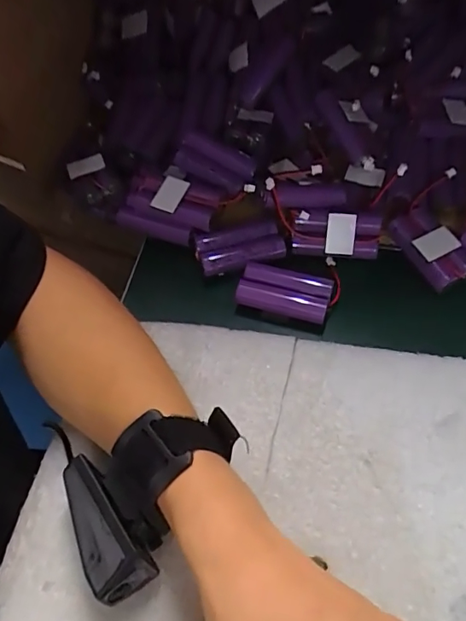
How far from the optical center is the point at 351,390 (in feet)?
1.03

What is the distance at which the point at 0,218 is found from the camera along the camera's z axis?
305mm

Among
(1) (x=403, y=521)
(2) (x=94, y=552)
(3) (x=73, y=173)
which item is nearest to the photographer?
(2) (x=94, y=552)

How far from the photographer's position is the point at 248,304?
1.175 ft

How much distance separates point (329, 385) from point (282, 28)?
0.941ft

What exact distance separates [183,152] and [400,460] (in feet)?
0.96

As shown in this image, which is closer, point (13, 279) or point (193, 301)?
point (13, 279)

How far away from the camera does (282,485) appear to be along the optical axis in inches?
11.13

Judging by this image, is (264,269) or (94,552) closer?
(94,552)

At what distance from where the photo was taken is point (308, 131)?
416 mm

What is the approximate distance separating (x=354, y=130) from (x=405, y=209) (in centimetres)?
7.8

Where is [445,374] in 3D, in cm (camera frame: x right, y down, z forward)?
(13.5, 4.1, 31.4)

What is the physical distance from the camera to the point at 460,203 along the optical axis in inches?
15.35

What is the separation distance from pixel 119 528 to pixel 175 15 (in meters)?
0.44

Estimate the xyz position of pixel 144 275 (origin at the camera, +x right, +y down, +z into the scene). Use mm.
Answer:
(-70, -28, 391)

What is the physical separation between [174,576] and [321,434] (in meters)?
0.11

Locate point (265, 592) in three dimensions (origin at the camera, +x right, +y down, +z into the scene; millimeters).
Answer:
(13, 110, 193)

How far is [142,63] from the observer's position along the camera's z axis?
0.45 metres

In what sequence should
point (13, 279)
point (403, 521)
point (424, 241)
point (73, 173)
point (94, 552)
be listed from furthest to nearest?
1. point (73, 173)
2. point (424, 241)
3. point (13, 279)
4. point (403, 521)
5. point (94, 552)

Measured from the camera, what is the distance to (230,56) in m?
0.46

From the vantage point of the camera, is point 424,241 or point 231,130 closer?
point 424,241

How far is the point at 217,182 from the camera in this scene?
0.40m

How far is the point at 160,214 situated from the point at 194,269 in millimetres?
51
